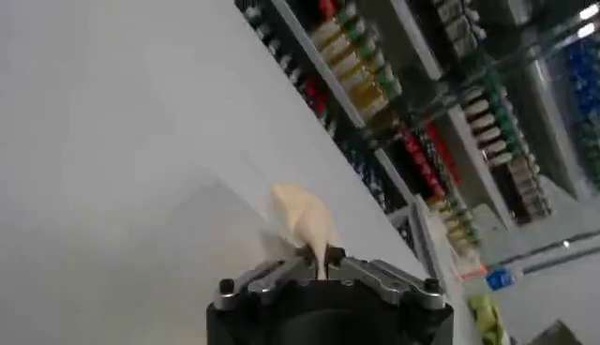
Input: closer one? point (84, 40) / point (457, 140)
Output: point (84, 40)
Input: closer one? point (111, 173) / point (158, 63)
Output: point (111, 173)
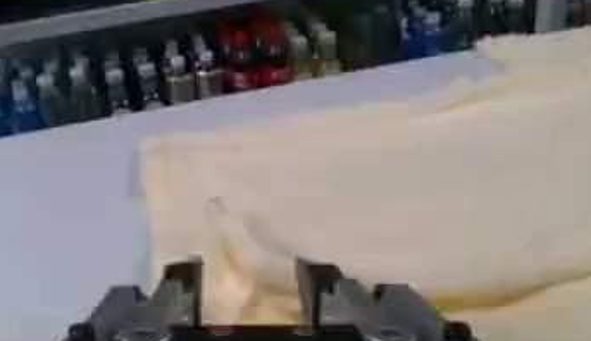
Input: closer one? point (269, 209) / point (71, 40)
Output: point (269, 209)
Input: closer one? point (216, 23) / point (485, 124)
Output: point (485, 124)
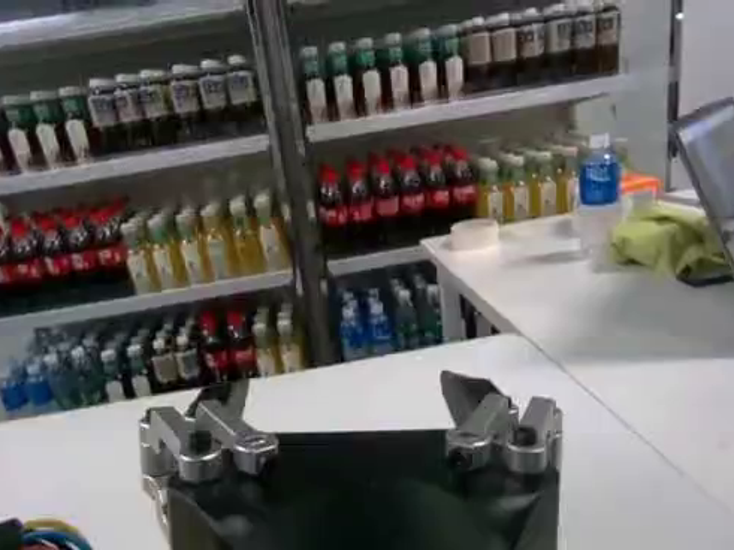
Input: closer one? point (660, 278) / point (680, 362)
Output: point (680, 362)
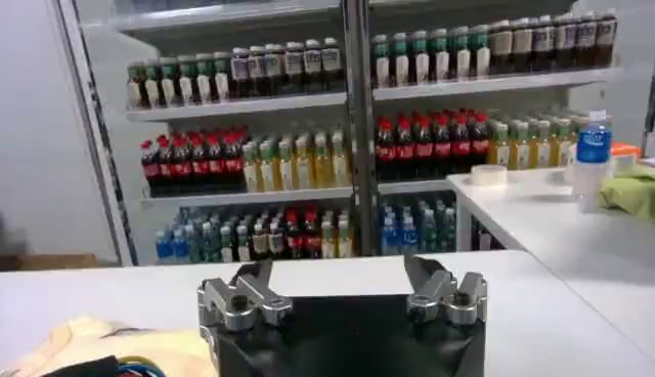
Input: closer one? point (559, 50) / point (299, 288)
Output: point (299, 288)
